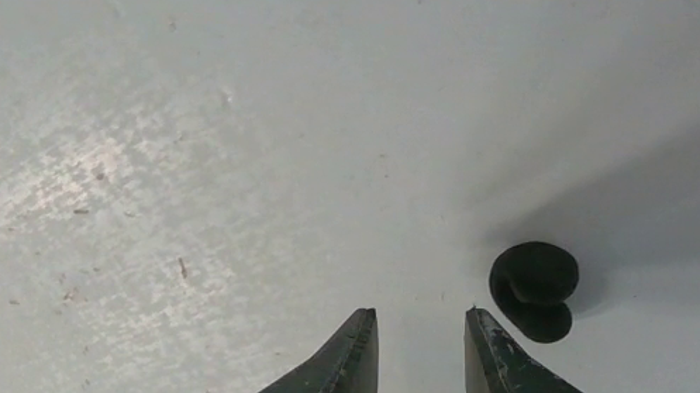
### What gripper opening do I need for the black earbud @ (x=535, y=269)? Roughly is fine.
0.02 metres

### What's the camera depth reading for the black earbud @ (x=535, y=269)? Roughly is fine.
0.15 metres

